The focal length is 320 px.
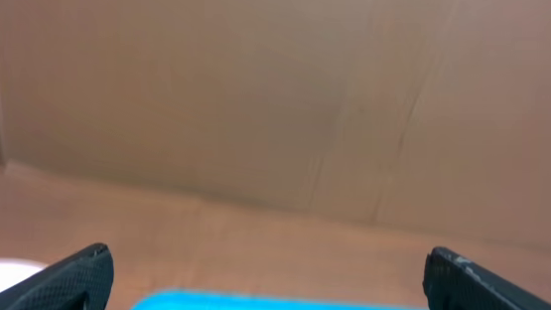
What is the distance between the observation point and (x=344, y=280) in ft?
1.665

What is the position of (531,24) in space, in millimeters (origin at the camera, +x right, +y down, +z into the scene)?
(449, -229, 562)

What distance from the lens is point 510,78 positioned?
596 millimetres

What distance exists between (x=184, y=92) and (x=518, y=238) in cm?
77.8

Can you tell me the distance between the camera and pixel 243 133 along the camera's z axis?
60.5 cm

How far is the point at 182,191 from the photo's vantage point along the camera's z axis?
0.641m

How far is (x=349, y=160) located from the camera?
63.2 centimetres

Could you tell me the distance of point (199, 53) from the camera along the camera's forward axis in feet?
1.816

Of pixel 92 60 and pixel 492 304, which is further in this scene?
pixel 92 60

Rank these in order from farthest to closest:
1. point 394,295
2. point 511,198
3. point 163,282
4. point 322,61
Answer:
point 511,198
point 322,61
point 394,295
point 163,282

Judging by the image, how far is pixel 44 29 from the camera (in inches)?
21.16

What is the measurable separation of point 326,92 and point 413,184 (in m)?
0.266

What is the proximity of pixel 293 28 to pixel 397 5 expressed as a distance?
0.179 metres

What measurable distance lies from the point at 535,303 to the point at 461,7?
0.617 metres

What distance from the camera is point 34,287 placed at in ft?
0.215

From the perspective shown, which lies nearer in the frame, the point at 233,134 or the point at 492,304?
the point at 492,304

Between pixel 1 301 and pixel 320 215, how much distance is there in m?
0.633

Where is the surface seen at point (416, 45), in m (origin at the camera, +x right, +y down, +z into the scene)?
(0.247, -0.193, 0.563)

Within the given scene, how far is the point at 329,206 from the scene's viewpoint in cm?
66.4

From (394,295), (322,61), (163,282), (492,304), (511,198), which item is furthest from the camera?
(511,198)

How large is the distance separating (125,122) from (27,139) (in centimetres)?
20.0

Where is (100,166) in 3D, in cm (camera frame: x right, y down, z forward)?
(-34.2, 2.2, 62.1)
